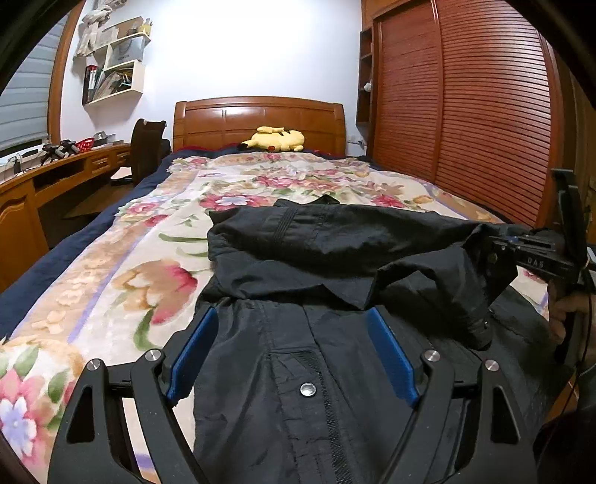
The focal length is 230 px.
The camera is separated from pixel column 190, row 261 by thirty-eight centimetres.
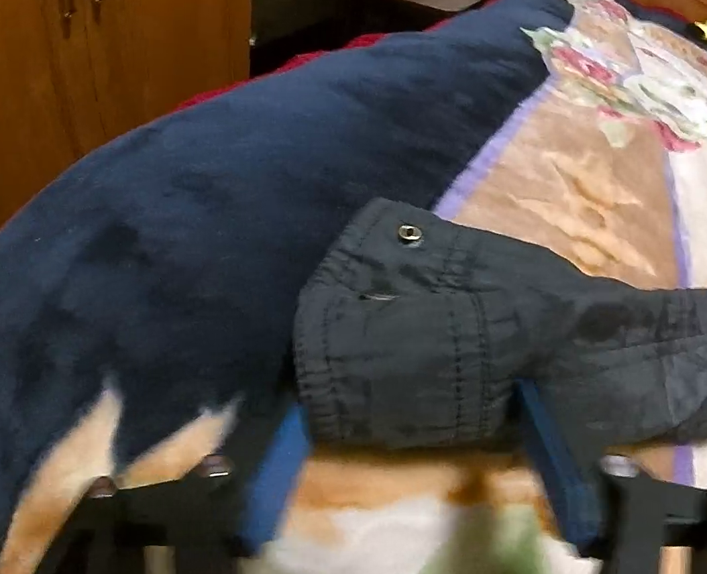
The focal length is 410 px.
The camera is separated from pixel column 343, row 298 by eleven centimetres.
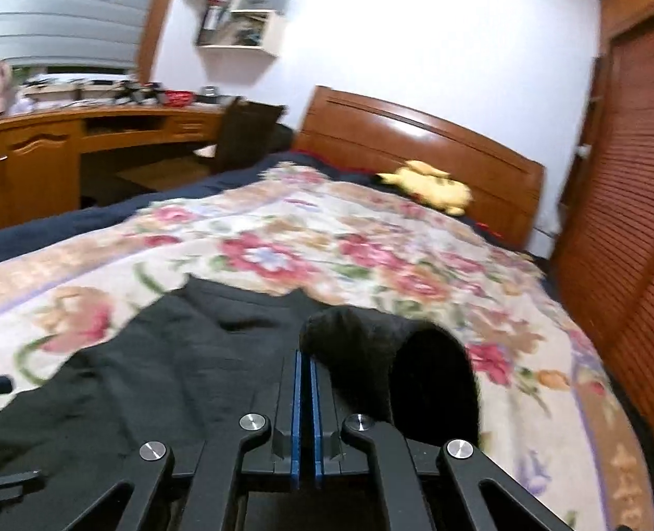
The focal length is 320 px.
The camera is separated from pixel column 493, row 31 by one hundred forty-eight centimetres.
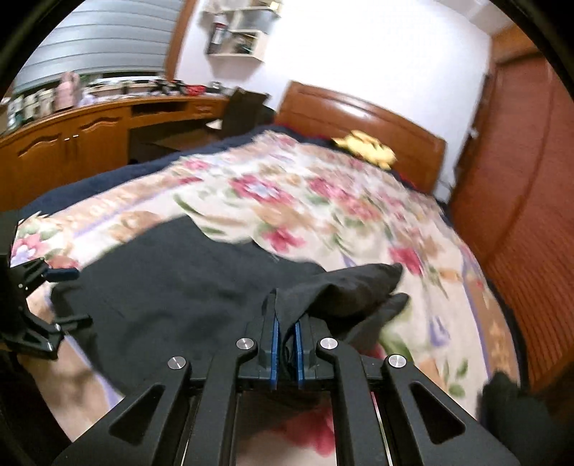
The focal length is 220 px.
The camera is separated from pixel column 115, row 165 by one hundred twelve centimetres.
